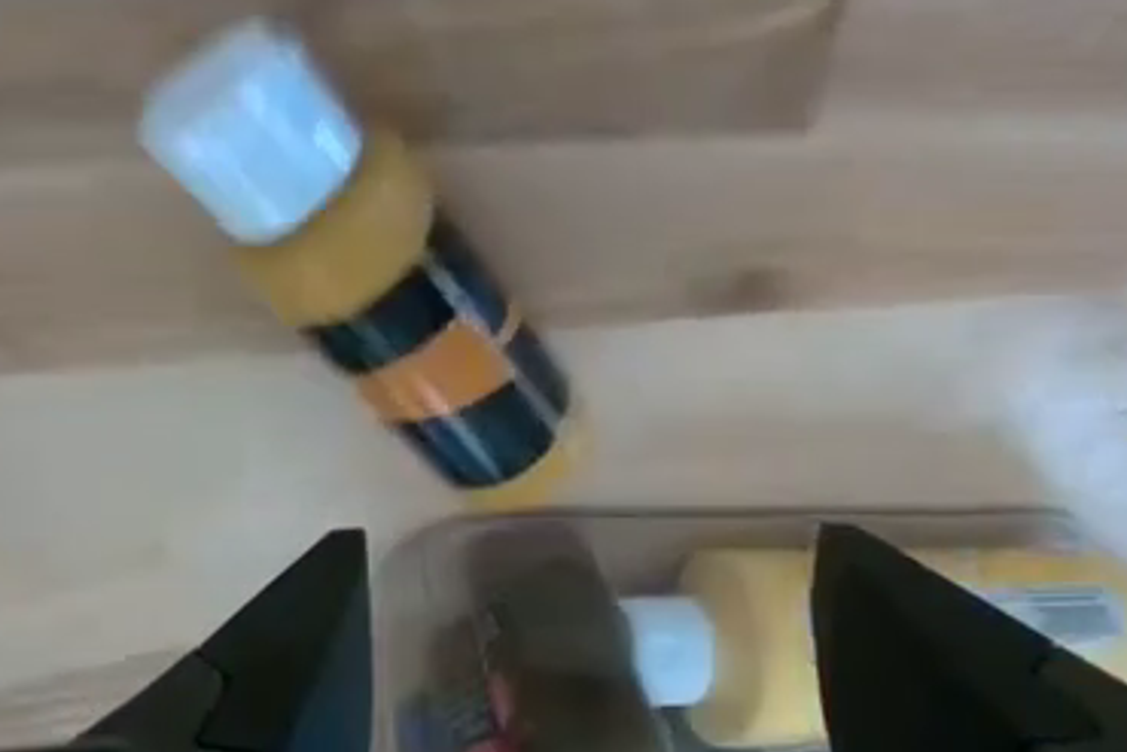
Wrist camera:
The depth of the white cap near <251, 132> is 6 inches.
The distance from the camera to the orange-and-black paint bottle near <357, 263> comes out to 7 inches.
